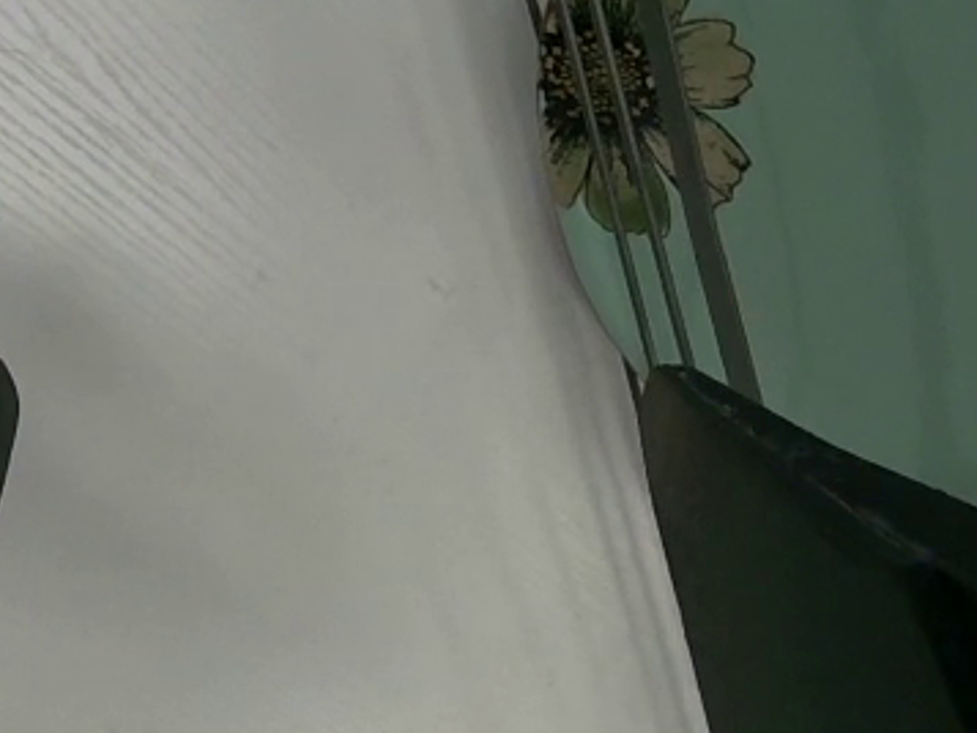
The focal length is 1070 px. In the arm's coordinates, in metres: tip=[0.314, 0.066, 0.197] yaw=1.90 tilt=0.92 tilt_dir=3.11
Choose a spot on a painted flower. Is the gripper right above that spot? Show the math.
Painted flower: pixel (715, 64)
Spot straight below the gripper: (86, 289)
Gap right in the picture: about 0.148 m
Gap up in the picture: about 0.063 m
Picture right, in the arm's axes = (cos(yaw), sin(yaw)) = (cos(1.90), sin(1.90)) = (-0.323, 0.946)
Picture up, in the arm's axes = (-sin(yaw), cos(yaw)) = (-0.946, -0.323)
Move = gap right * picture right + gap up * picture up = 0.148 * (-0.323, 0.946) + 0.063 * (-0.946, -0.323) = (-0.107, 0.120) m
New position = tip + move = (0.314, 0.066) + (-0.107, 0.120) = (0.207, 0.186) m
Distance to move = sqrt((-0.107)^2 + 0.120^2) = 0.161 m
Lined up (within 0.02 m)? 0.161 >= 0.02, so no
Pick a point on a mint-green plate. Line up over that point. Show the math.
Mint-green plate: pixel (970, 88)
Spot straight below the gripper: (86, 289)
Gap right in the picture: about 0.167 m
Gap up in the picture: about 0.052 m
Picture right, in the arm's axes = (cos(yaw), sin(yaw)) = (cos(1.90), sin(1.90)) = (-0.323, 0.946)
Picture up, in the arm's axes = (-sin(yaw), cos(yaw)) = (-0.946, -0.323)
Move = gap right * picture right + gap up * picture up = 0.167 * (-0.323, 0.946) + 0.052 * (-0.946, -0.323) = (-0.103, 0.141) m
New position = tip + move = (0.314, 0.066) + (-0.103, 0.141) = (0.211, 0.207) m
Distance to move = sqrt((-0.103)^2 + 0.141^2) = 0.175 m
Already lined up (within 0.02 m)? 0.175 >= 0.02, so no
